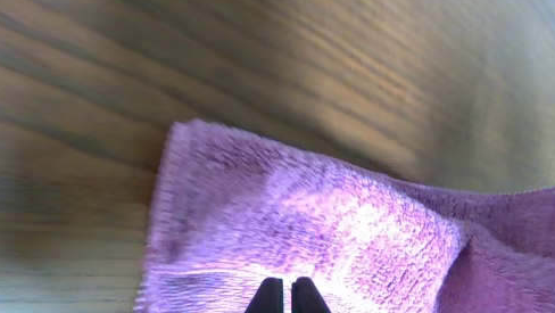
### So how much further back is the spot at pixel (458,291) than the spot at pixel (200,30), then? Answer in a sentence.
From the camera, the spot at pixel (458,291) is more distant than the spot at pixel (200,30) by 29 millimeters.

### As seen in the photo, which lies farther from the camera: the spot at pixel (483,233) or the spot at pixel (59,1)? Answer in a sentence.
When the spot at pixel (483,233) and the spot at pixel (59,1) are compared by camera distance, the farther is the spot at pixel (483,233).

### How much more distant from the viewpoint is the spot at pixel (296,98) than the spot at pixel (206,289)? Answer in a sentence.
Depth-wise, the spot at pixel (296,98) exceeds the spot at pixel (206,289) by 22 millimeters.

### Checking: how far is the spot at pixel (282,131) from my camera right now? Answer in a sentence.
The range from the camera to the spot at pixel (282,131) is 155 millimeters.

